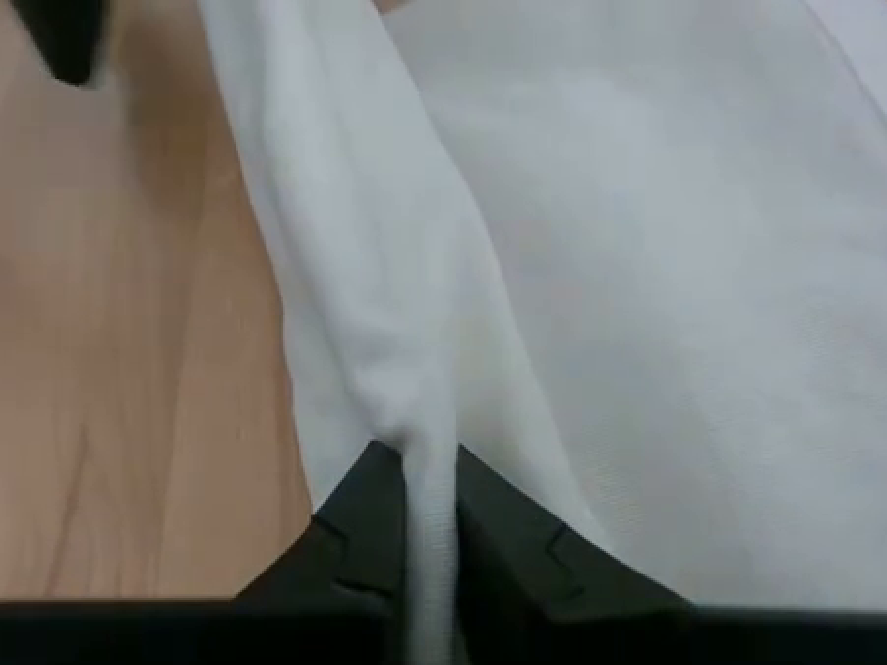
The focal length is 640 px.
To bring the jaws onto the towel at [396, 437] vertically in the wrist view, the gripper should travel 0.007 meters up.
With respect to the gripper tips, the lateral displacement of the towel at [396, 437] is 0.006 meters left.
